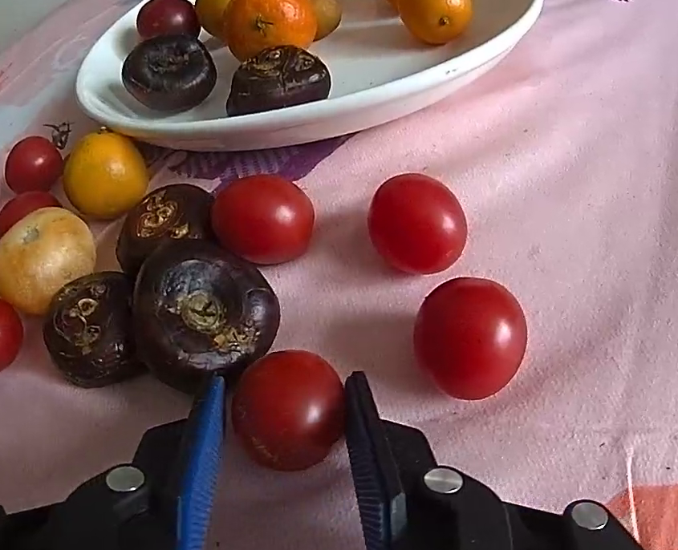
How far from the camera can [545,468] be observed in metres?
0.109

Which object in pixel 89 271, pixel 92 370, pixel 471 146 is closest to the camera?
pixel 92 370

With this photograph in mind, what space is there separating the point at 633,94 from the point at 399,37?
0.399 feet

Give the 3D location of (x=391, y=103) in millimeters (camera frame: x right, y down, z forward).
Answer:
(19, -58, 162)

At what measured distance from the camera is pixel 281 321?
15.2cm

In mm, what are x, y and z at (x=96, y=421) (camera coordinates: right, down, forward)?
(-75, 47, 138)

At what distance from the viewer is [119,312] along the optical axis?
141mm

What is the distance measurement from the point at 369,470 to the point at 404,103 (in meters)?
0.126

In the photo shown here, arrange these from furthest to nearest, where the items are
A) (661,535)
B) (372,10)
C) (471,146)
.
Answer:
1. (372,10)
2. (471,146)
3. (661,535)

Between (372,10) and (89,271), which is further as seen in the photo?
(372,10)

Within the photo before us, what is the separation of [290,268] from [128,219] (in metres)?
0.062

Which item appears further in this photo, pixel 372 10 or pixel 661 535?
pixel 372 10

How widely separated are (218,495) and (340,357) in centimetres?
5.2

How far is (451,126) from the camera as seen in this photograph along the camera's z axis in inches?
7.68

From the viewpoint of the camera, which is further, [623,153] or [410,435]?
[623,153]

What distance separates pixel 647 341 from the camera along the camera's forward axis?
122mm

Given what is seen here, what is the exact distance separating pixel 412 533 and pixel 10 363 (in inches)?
6.14

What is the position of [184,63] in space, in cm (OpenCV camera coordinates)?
(-7.2, -10.1, 21.3)

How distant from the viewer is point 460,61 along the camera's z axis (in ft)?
0.518

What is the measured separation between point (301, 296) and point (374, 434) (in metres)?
0.069

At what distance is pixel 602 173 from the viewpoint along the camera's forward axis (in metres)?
0.165

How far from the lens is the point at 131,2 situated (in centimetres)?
39.4

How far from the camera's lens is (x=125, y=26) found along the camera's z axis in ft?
0.900
